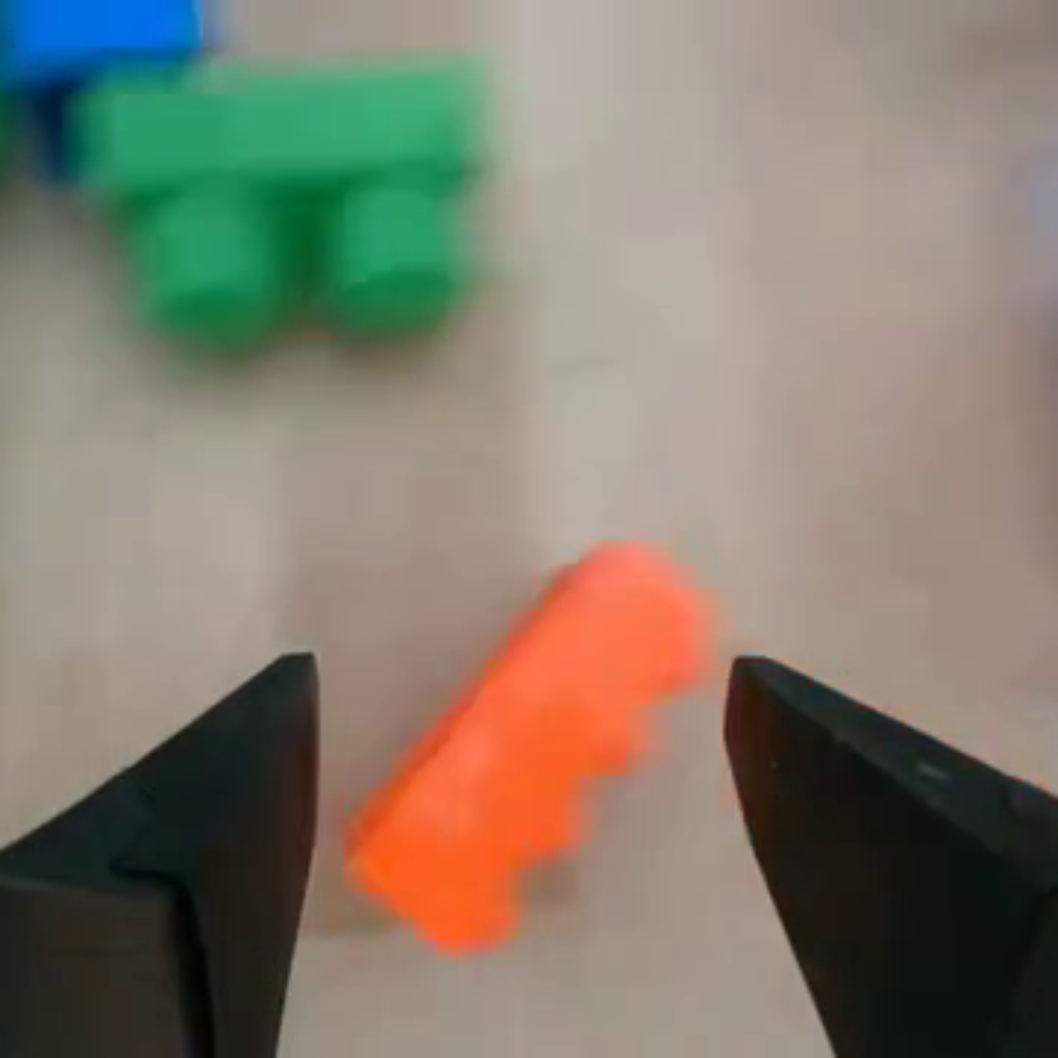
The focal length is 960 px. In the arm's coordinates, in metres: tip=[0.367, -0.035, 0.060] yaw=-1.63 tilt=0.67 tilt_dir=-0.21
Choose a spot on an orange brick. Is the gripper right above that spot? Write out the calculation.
Orange brick: pixel (524, 747)
Spot straight below the gripper: (509, 714)
Gap right in the picture: about 0.002 m
Gap up in the picture: about -0.004 m
Picture right, in the arm's axes = (cos(yaw), sin(yaw)) = (cos(-1.63), sin(-1.63)) = (-0.059, -0.998)
Picture up, in the arm's axes = (-sin(yaw), cos(yaw)) = (0.998, -0.059)
Move = gap right * picture right + gap up * picture up = 0.002 * (-0.059, -0.998) + (-0.004) * (0.998, -0.059) = (-0.004, -0.002) m
Target = tip + move = (0.367, -0.035) + (-0.004, -0.002) = (0.363, -0.037) m
Distance to move = sqrt((-0.004)^2 + (-0.002)^2) = 0.004 m
Lined up (within 0.02 m)? 0.004 < 0.02, so yes
